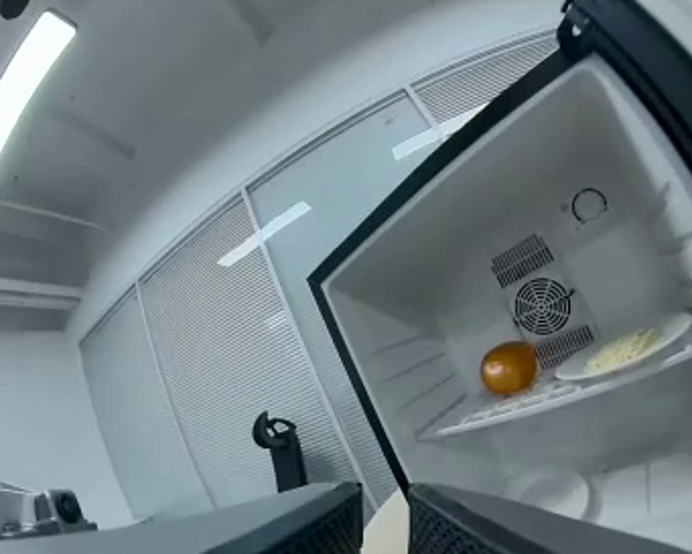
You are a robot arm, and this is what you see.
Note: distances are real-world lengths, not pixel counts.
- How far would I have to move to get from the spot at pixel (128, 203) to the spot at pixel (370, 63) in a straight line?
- 2.03 m.
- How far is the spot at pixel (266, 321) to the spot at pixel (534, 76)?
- 1.55 m.
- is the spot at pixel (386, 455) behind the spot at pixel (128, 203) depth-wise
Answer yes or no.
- No.
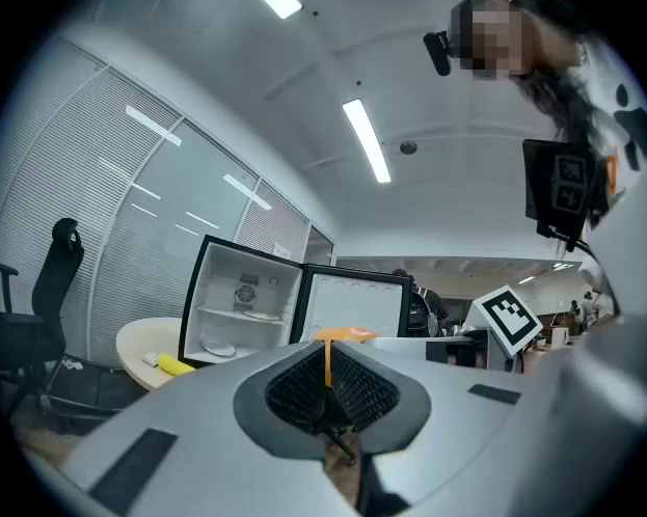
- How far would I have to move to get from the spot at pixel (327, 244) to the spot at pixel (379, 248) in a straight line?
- 0.97 m.
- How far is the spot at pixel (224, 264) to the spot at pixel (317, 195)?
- 2.20 m.
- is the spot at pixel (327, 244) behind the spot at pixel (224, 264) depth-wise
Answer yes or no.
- Yes.
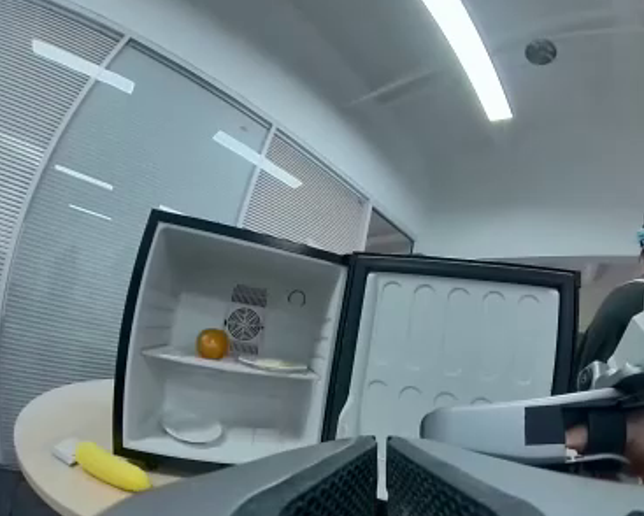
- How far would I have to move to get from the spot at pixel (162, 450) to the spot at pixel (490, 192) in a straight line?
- 2.93 m.
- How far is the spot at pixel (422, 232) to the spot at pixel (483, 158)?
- 1.05 m.
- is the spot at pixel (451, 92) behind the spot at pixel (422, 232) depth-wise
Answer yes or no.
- No.
